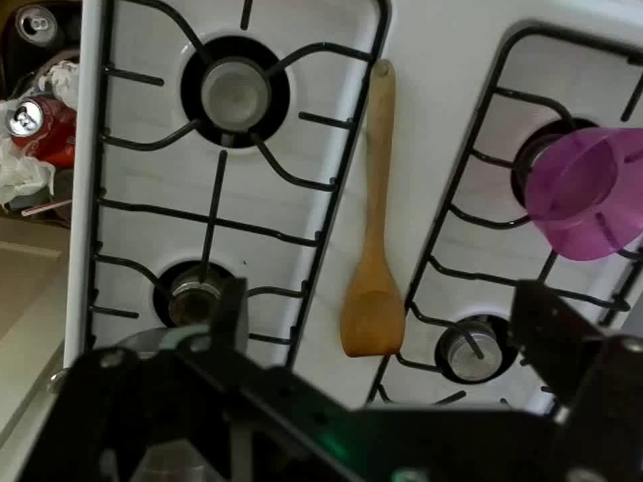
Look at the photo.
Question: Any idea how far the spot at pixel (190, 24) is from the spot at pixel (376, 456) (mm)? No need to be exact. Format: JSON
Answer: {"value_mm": 426}

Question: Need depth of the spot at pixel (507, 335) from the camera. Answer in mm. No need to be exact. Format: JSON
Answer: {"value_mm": 572}

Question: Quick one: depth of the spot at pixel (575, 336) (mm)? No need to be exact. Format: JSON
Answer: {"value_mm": 131}

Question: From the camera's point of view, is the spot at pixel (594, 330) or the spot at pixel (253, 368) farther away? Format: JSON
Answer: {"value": "spot at pixel (594, 330)"}

